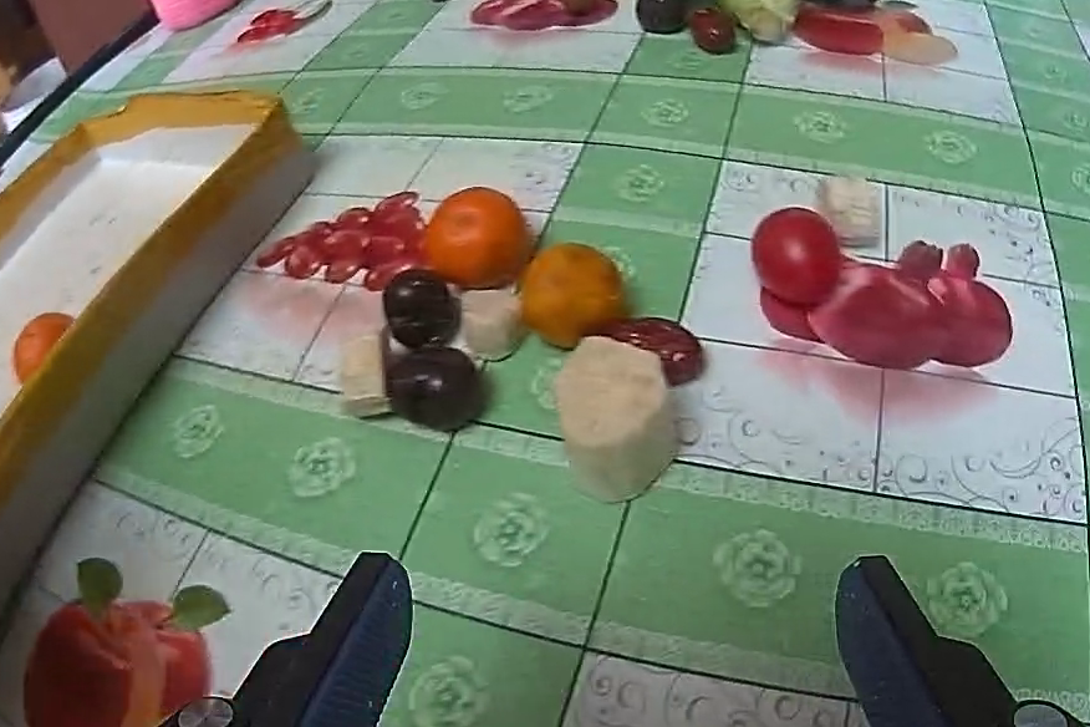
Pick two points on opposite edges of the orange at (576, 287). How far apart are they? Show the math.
Physical size ≈ 3.2 cm
Endpoints: (522, 318), (615, 265)
Apparent size = √((615 − 522)² + (318 − 265)²) = 107 px
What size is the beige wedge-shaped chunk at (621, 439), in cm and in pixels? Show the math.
Physical size ≈ 4.3 cm
Endpoints: (601, 337), (633, 496)
Apparent size = √((633 − 601)² + (496 − 337)²) = 162 px
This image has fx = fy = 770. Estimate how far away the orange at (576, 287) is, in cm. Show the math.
Depth = focal length × physical size ÷ apparent size = 770 × 3.2 ÷ 107 = 23.0 cm
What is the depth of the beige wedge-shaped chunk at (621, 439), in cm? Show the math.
Depth = focal length × physical size ÷ apparent size = 770 × 4.3 ÷ 162 = 20.4 cm
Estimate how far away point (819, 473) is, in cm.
20.7
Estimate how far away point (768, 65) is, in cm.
34.3
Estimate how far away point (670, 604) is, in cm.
18.8
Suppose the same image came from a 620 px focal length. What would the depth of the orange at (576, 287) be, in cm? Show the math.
Depth = focal length × physical size ÷ apparent size = 620 × 3.2 ÷ 107 = 18.5 cm
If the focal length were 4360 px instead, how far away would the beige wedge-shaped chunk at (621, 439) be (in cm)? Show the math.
Depth = focal length × physical size ÷ apparent size = 4360 × 4.3 ÷ 162 = 115.7 cm
